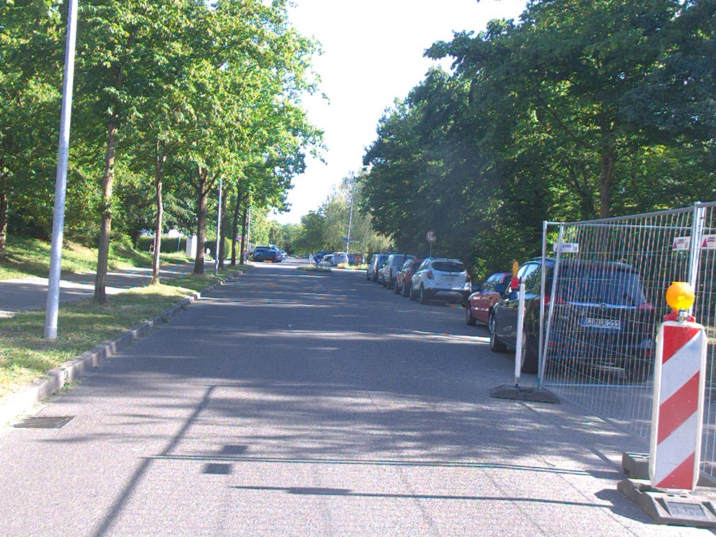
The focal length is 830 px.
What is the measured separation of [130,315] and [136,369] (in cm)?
608

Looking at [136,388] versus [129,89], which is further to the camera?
[129,89]

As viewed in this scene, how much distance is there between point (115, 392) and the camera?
897 centimetres

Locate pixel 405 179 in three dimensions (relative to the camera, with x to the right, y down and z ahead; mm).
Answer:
(3000, -5303, 51836)

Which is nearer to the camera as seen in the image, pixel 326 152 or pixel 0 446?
pixel 0 446

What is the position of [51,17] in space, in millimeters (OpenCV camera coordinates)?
(-2996, -2339, 7930)

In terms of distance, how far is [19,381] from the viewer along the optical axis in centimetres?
833

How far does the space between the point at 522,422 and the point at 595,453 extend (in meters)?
1.23

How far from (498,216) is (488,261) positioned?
6.22 ft

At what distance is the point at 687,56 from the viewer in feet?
57.6

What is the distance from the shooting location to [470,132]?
1301 inches

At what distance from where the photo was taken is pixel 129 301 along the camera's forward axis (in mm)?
20563

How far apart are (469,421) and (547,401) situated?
196 cm

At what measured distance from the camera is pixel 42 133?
1278 inches

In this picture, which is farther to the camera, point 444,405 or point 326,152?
point 326,152

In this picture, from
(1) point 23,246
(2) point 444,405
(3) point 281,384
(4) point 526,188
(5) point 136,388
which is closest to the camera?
(2) point 444,405

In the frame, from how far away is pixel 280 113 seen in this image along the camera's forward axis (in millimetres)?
36292

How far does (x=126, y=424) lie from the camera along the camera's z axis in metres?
7.37

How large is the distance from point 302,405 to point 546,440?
2553 millimetres

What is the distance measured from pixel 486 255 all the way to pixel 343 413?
27.8 m

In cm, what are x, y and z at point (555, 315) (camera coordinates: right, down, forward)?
(229, 52, 969)

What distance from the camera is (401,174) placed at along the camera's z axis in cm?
5368

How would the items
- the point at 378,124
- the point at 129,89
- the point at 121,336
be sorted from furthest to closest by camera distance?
the point at 378,124, the point at 129,89, the point at 121,336
